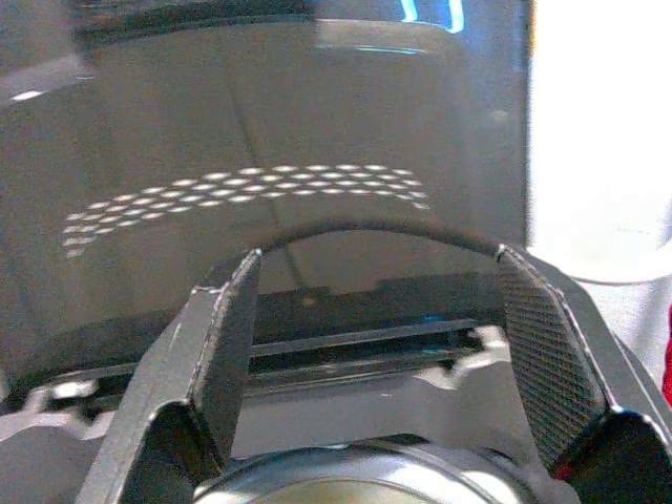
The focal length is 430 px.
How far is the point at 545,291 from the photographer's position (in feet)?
0.268

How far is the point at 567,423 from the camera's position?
75mm

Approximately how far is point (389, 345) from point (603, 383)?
0.974 ft

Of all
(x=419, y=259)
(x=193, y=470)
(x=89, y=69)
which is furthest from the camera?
(x=419, y=259)

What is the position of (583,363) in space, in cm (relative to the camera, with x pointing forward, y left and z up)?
(7.1, -4.1, -1.9)

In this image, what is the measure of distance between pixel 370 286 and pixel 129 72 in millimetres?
233

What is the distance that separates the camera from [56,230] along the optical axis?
0.308m

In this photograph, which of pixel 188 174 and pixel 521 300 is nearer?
pixel 521 300

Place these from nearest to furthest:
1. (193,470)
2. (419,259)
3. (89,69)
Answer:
(193,470), (89,69), (419,259)

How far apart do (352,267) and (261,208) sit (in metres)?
0.087

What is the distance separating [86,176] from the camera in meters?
0.298

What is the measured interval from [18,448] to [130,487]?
321mm

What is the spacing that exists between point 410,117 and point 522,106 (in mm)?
83

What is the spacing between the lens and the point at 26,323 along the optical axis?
12.85 inches

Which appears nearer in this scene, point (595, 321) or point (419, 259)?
point (595, 321)

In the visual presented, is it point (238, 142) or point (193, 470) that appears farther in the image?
point (238, 142)

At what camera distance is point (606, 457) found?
2.72 inches

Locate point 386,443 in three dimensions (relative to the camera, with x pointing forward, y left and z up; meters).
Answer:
(0.407, -0.048, -0.183)

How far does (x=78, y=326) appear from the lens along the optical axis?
13.19 inches

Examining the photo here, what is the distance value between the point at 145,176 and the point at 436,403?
28.9 cm

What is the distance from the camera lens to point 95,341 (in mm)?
342

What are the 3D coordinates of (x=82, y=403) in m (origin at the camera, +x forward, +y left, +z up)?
(0.324, 0.194, -0.116)

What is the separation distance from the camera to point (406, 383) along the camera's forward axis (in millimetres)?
350
